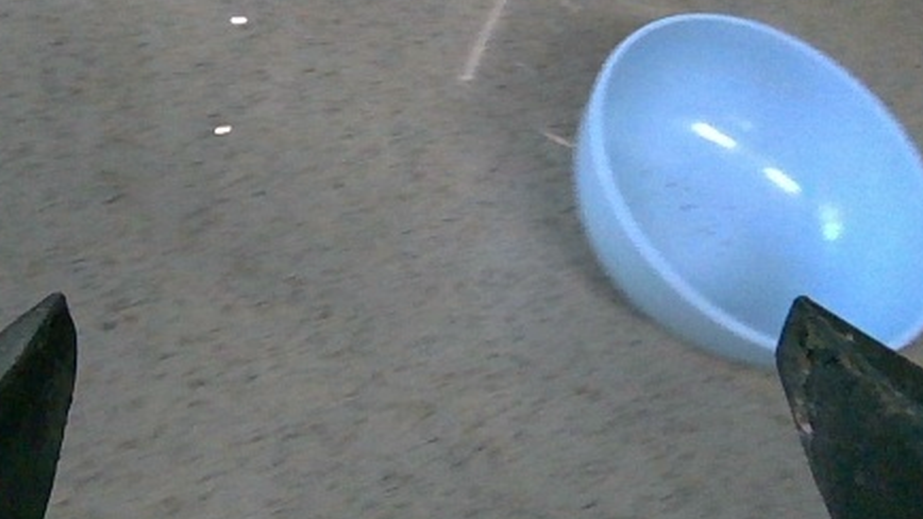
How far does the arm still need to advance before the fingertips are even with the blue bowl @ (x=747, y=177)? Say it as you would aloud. twenty-two centimetres
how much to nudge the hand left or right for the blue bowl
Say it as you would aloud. right by sixteen centimetres
